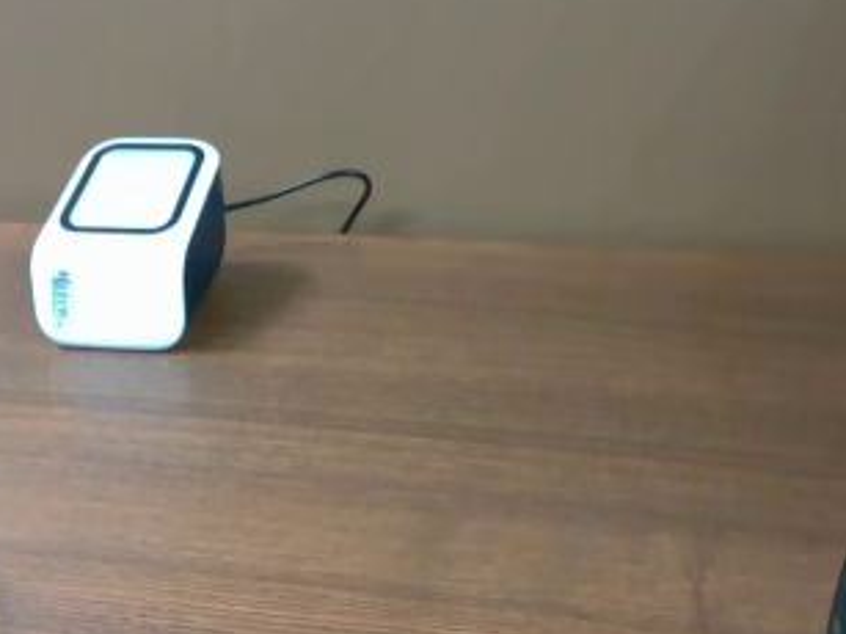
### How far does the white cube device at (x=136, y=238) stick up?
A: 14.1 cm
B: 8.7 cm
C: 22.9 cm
B

